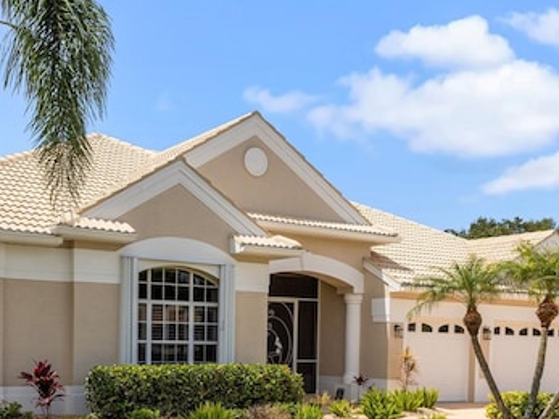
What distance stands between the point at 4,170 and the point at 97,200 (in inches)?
119

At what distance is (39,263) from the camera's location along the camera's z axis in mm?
13751

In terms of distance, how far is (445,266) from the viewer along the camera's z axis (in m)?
21.5

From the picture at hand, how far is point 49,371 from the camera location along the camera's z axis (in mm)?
11817

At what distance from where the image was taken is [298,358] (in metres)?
19.6

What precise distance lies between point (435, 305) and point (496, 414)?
511 cm

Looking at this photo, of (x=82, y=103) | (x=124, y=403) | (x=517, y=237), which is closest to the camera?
(x=82, y=103)

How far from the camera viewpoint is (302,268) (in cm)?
1820

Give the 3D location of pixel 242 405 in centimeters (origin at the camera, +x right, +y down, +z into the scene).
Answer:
(-72, 380, 1413)

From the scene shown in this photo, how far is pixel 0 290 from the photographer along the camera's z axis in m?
13.3

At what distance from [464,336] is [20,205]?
12152 mm

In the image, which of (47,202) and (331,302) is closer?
(47,202)

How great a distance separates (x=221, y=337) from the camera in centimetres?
1535

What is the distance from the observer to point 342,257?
19138 millimetres

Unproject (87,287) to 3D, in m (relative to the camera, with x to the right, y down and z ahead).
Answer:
(-3.68, 1.50, 13.93)

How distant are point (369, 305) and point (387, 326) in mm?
802

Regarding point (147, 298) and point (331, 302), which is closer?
point (147, 298)

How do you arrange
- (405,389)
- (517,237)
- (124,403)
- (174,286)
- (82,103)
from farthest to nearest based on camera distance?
1. (517,237)
2. (405,389)
3. (174,286)
4. (124,403)
5. (82,103)

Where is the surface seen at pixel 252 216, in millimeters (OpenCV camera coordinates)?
(-654, 180, 17455)

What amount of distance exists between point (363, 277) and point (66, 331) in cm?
834

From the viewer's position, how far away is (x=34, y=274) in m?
13.7

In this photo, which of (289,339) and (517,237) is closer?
(289,339)

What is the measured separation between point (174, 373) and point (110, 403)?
1.35m
